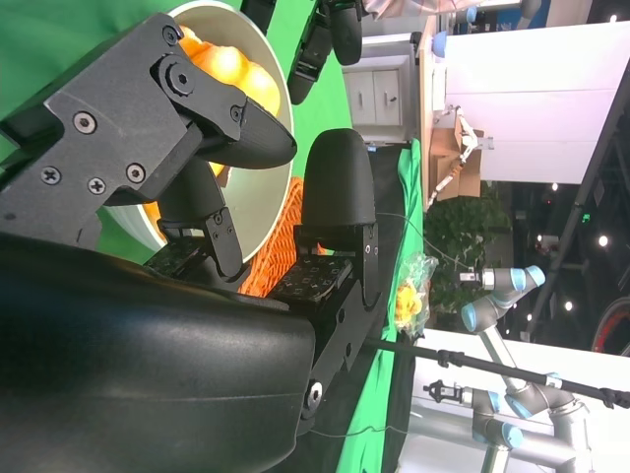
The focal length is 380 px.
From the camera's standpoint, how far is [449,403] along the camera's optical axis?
1445 millimetres

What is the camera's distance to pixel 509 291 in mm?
1274

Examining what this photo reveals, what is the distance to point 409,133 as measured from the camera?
222.6 cm

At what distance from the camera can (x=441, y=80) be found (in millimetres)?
2128

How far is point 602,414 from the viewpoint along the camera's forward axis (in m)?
1.722

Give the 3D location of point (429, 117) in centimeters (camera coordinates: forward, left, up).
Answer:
(211.5, -60.9, 65.1)

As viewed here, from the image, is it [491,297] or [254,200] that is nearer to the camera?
[254,200]

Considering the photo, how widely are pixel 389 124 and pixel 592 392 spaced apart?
5.645ft

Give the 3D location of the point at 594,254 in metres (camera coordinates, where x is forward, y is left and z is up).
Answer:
(4.829, -3.496, -0.247)

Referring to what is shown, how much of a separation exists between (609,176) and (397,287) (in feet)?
14.749

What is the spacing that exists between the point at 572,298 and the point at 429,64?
4.668 m

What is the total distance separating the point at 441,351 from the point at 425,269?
1.014 feet

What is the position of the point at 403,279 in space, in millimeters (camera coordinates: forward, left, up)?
(1163, -253, -133)

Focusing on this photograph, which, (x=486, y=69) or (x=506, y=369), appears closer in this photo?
(x=506, y=369)

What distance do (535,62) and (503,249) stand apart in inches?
129.38

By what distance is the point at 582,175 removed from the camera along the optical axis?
2.451 m

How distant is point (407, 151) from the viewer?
1.405 m

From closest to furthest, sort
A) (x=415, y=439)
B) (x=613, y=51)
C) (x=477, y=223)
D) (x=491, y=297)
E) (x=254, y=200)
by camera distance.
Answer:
1. (x=254, y=200)
2. (x=491, y=297)
3. (x=415, y=439)
4. (x=613, y=51)
5. (x=477, y=223)

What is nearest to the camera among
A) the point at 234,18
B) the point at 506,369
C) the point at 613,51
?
the point at 234,18

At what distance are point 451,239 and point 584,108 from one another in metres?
2.429

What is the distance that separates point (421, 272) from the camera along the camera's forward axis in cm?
116.4

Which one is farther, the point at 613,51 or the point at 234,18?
the point at 613,51

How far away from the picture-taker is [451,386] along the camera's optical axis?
1456 millimetres
